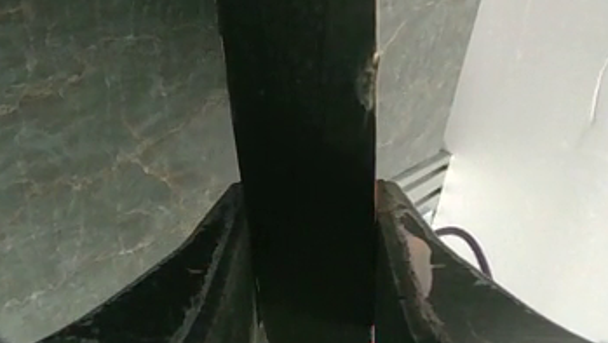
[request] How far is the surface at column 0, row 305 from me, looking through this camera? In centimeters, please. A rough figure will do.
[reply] Around 34 centimeters
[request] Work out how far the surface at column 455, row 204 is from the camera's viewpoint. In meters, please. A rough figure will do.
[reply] Around 0.87 meters
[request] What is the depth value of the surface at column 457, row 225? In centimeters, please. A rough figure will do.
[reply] Around 87 centimeters
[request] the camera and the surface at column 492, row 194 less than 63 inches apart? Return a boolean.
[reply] True
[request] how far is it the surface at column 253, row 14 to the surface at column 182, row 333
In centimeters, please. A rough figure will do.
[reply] Around 4 centimeters
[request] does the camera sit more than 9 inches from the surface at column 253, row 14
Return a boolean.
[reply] False
